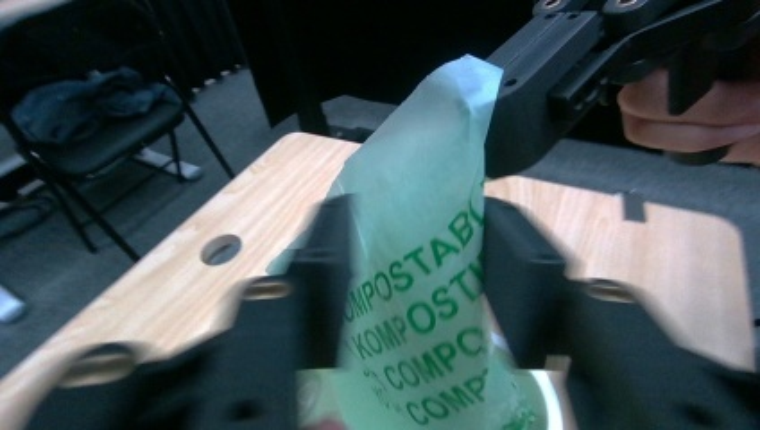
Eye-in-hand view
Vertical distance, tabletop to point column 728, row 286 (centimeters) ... 0.0
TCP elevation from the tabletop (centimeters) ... 24.5
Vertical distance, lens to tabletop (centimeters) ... 33.0
